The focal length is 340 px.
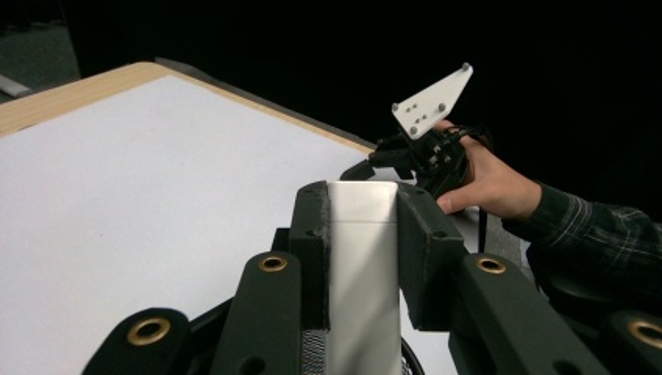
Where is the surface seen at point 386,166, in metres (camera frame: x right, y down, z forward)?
(0.064, -0.025, 0.391)

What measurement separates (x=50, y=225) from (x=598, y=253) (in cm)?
52.1

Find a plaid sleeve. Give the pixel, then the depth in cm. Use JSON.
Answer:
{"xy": [594, 235], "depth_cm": 34.5}

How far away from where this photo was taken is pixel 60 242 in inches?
10.91

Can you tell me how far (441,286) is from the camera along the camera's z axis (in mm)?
76

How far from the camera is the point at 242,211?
0.348 meters

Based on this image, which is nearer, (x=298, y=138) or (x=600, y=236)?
(x=600, y=236)

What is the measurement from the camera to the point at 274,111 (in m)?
0.521

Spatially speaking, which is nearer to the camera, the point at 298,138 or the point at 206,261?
the point at 206,261

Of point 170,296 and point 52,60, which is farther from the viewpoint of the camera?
point 52,60

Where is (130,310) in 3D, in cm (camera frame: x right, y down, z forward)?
(-14.9, 9.1, 24.9)

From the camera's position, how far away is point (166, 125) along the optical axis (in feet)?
1.411

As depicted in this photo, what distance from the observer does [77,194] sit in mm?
318

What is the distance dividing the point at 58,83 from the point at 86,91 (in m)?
1.495

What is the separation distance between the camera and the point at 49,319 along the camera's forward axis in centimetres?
23.2

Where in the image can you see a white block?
(363, 258)

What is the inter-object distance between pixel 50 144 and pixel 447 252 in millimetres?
436

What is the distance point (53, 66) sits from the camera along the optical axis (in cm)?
168.6

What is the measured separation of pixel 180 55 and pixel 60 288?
1.052 meters
